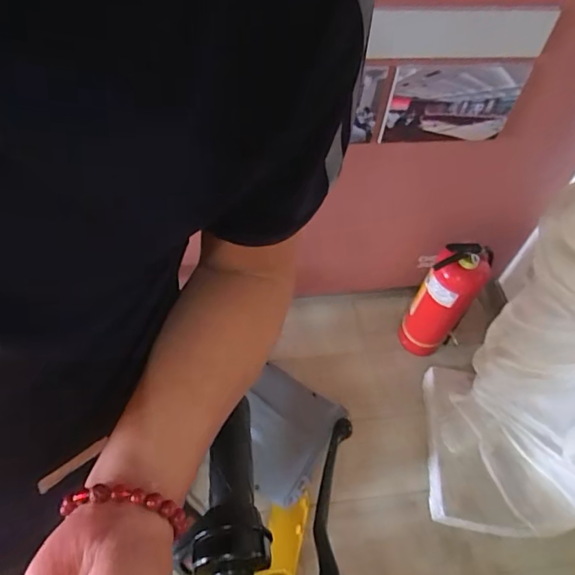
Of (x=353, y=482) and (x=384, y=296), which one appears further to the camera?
(x=384, y=296)

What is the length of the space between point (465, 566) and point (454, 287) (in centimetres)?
65.2

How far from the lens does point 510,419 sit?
3.740ft

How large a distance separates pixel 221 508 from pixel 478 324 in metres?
1.298

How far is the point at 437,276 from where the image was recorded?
1.179m

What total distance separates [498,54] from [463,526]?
100.9cm

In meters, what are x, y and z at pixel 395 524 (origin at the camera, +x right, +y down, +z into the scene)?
(0.261, 0.573, 1.191)

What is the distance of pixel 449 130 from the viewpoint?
39.10 inches

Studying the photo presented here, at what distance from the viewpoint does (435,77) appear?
34.27 inches

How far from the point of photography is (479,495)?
3.766 feet

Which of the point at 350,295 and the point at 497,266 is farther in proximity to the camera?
the point at 350,295

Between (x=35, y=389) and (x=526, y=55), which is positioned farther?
(x=526, y=55)

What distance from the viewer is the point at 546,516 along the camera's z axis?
1.120 m

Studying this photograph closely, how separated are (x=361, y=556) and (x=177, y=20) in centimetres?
121.1

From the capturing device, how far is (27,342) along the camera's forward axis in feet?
0.874

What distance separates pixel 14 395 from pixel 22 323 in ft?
0.186

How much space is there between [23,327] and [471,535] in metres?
1.227

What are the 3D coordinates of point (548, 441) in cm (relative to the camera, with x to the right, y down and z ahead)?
(54.0, 31.7, 101.6)

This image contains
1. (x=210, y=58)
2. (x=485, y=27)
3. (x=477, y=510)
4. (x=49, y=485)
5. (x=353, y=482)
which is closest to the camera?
(x=210, y=58)

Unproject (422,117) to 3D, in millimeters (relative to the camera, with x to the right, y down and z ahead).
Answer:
(262, -331, 958)

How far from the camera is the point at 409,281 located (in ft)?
5.030

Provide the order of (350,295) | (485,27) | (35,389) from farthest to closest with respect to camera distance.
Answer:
(350,295) → (485,27) → (35,389)

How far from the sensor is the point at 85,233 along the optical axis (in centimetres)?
25.2
